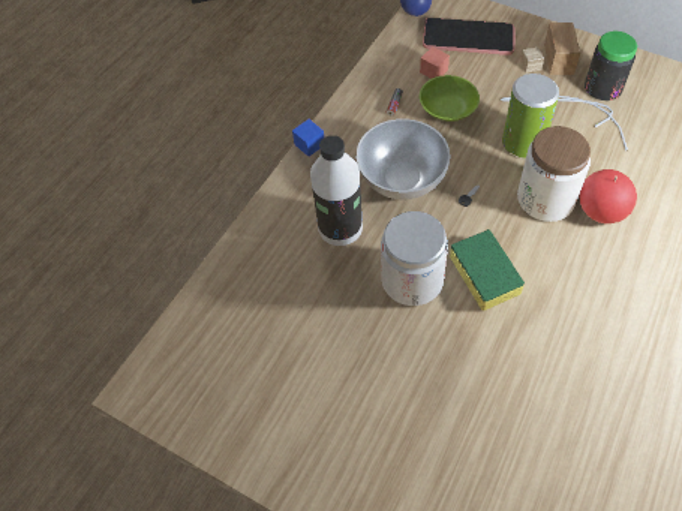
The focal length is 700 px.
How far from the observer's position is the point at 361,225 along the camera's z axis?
3.241 feet

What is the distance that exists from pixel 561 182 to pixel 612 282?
0.16 meters

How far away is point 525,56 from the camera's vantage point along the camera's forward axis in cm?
112.0

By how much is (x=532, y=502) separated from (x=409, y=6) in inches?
31.92

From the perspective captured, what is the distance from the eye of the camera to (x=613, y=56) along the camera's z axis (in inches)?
39.75

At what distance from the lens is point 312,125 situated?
41.62 inches

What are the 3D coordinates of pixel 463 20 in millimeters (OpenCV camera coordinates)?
(218, -417, 1197)

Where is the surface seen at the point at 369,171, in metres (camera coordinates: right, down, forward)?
(0.042, -0.124, 1.026)

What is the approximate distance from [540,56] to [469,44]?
124 millimetres

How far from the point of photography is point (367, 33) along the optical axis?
251.2 cm

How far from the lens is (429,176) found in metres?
1.03

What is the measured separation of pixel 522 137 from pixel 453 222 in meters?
0.16

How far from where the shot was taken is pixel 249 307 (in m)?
0.95

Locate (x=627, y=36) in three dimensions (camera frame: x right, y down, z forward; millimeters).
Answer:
(441, -336, 1025)

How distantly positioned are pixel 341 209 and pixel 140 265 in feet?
4.24

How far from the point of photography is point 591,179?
946mm

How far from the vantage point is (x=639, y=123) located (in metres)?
1.07
